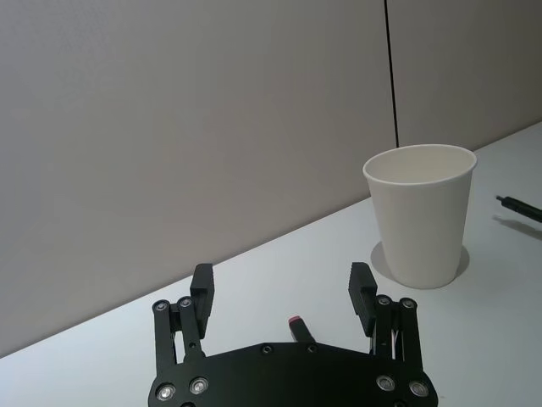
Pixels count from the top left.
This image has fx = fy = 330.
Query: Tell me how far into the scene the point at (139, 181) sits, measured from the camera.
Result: 361mm
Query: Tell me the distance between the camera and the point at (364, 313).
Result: 151mm
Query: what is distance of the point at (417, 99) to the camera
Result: 476mm
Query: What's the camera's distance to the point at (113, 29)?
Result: 307mm
